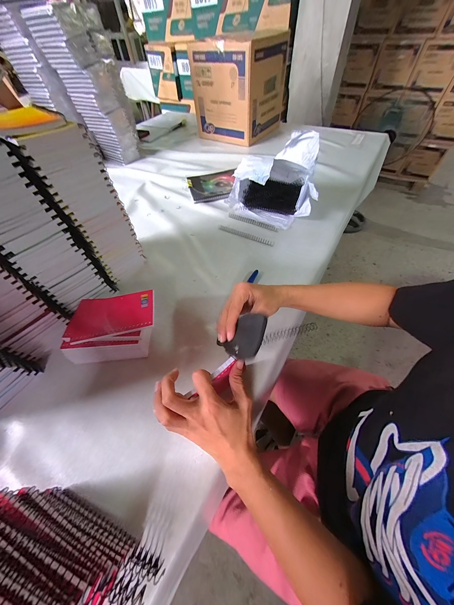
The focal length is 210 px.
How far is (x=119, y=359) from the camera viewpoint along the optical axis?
375 mm

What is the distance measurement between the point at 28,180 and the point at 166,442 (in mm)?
404

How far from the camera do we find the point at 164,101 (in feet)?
5.516

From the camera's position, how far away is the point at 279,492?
23.8 centimetres

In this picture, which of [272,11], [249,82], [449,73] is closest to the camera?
[249,82]

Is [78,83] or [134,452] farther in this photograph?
[78,83]

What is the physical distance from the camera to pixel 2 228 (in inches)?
11.34

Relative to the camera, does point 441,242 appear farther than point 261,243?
Yes

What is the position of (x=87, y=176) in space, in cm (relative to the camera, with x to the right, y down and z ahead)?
(-21.9, -19.7, 33.6)

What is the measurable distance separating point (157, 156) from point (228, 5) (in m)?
1.131

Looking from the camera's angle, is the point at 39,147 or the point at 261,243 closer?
the point at 39,147

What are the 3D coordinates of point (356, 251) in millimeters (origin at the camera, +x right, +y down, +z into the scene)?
(950, -377, 1572)

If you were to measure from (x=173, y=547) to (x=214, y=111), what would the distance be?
118.9 centimetres

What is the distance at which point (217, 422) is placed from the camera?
25.1cm

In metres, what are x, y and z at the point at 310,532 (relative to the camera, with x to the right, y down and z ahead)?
(0.088, 0.243, 0.226)

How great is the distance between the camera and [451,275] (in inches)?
52.58

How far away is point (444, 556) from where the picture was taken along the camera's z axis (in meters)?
0.150

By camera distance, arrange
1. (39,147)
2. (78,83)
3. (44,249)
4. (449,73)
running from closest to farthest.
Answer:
(39,147), (44,249), (78,83), (449,73)

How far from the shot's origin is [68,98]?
28.19 inches

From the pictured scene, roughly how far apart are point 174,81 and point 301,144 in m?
1.646

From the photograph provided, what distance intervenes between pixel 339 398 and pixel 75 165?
60.7 centimetres

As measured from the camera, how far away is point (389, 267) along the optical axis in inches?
57.87

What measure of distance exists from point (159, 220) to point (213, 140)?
58.9 centimetres
